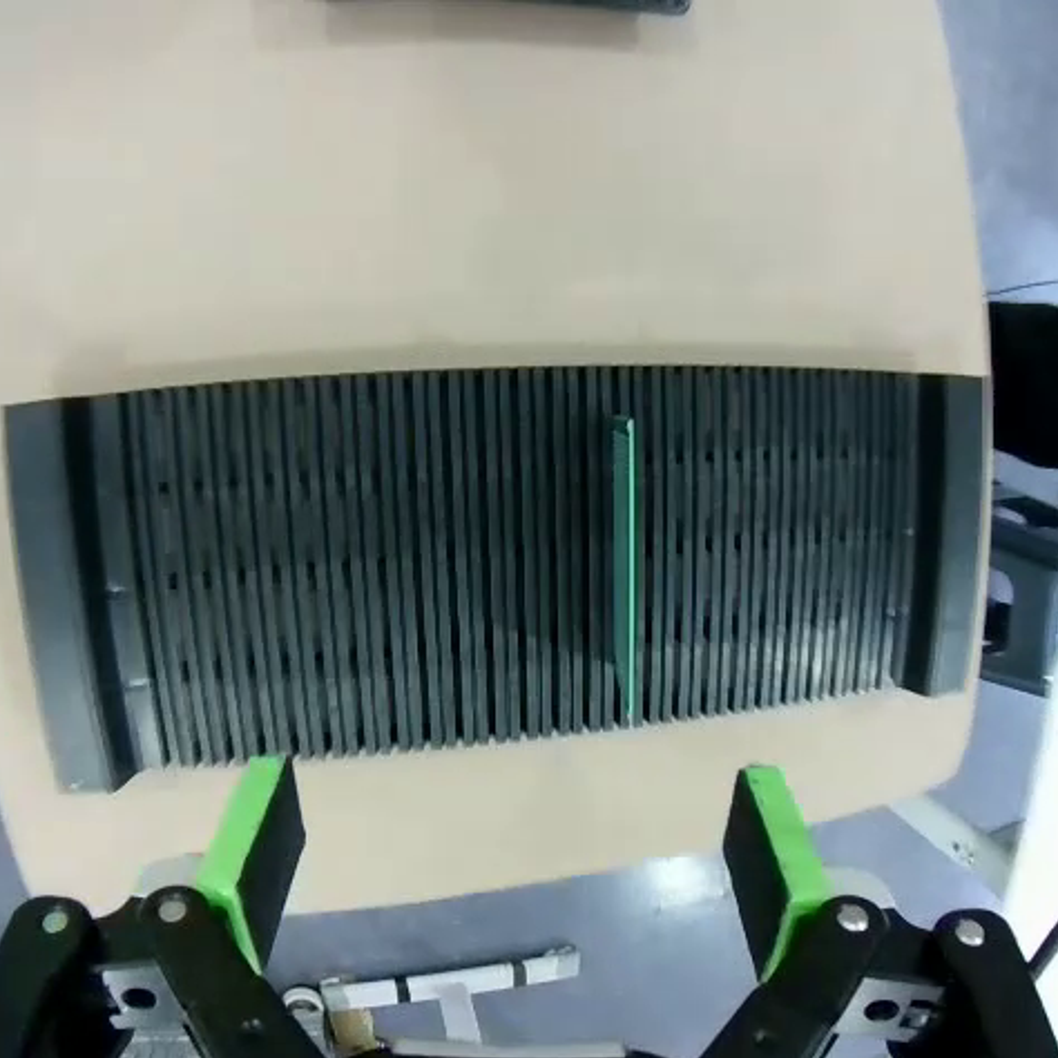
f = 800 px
Query: 10 inches wide hole, the rack pass or not
Result: Yes.
Query: How far back from the lens is the rack?
Result: 14.0 inches.
